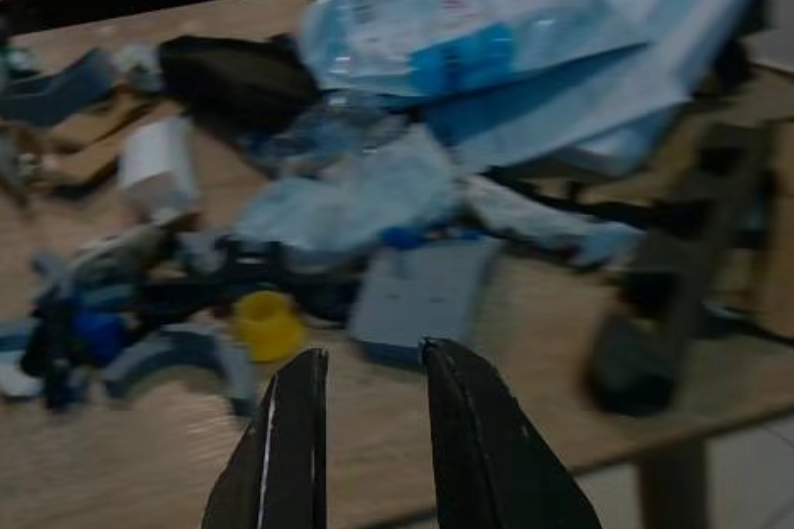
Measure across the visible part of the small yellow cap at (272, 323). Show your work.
True size ≈ 2.5 cm
Edges: (242, 339), (293, 313)
Size in the image = √((293 − 242)² + (339 − 313)²) = 57 px
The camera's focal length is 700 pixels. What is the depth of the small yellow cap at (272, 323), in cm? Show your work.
Depth = focal length × true size / size in the image = 700 × 2.5 / 57 = 30.7 cm
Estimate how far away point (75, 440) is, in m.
0.275
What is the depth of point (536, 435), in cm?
8.5
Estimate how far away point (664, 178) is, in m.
0.387
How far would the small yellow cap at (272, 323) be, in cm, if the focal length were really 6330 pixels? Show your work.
Depth = focal length × true size / size in the image = 6330 × 2.5 / 57 = 277.6 cm
